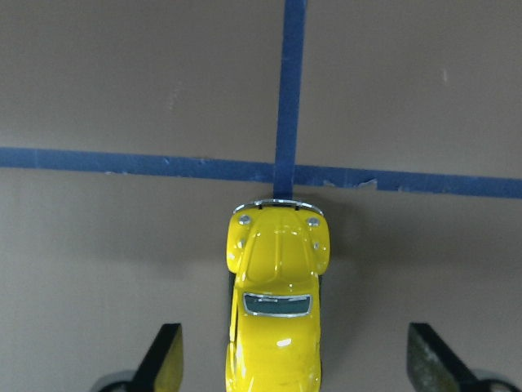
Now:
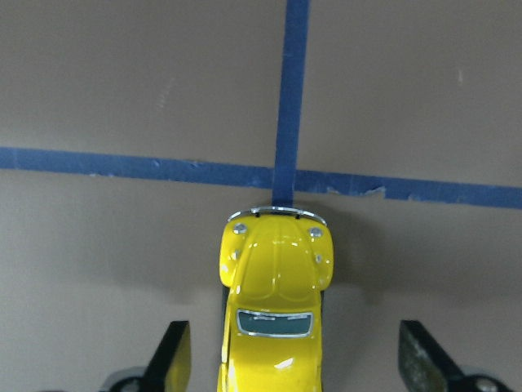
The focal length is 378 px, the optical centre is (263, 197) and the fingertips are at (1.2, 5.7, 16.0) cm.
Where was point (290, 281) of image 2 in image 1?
[291, 266]
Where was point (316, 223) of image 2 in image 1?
[313, 213]
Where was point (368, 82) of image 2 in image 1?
[360, 83]
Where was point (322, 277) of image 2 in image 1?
[320, 262]
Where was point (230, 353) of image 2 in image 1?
[237, 332]
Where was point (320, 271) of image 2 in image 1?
[318, 257]
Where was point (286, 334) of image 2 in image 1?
[288, 314]
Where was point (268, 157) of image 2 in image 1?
[269, 153]
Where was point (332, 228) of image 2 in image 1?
[328, 217]
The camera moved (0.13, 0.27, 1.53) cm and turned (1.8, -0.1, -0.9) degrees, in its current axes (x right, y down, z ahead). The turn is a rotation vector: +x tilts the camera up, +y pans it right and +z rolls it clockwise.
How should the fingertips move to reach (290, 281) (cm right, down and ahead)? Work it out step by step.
Same point in image 1: (291, 266)
Lens distortion: small
With the camera's turn undone = (291, 266) rotated by (-1.8, 0.1, 0.9) degrees = (291, 279)
Disparity in y = 279 - 281 = -2 px, too small to triangulate
Estimated depth ~ 14.6 cm
Right of the camera = (x - centre x) * depth / focal length = (290 - 263) * 14.6 / 378 = 1.0 cm
Down from the camera = (y - centre y) * depth / focal length = (281 - 197) * 14.6 / 378 = 3.2 cm
From the fingertips = (right, down, depth) - fingertips = (1.0, 3.2, 14.6) - (1.2, 5.7, 16.0) = (-0.2, -2.5, -1.4) cm
Between the fingers? no
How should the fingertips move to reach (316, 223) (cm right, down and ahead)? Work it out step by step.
Same point in image 1: (313, 213)
Lens distortion: small
With the camera's turn undone = (313, 213) rotated by (-1.8, 0.1, 0.9) degrees = (313, 226)
Disparity in x = 313 - 316 = -3 px, too small to triangulate
Estimated depth ~ 16.0 cm
Right of the camera = (x - centre x) * depth / focal length = (316 - 263) * 16.0 / 378 = 2.2 cm
Down from the camera = (y - centre y) * depth / focal length = (223 - 197) * 16.0 / 378 = 1.1 cm
From the fingertips = (right, down, depth) - fingertips = (2.2, 1.1, 16.0) - (1.2, 5.7, 16.0) = (1.0, -4.6, 0.0) cm
Between the fingers? no
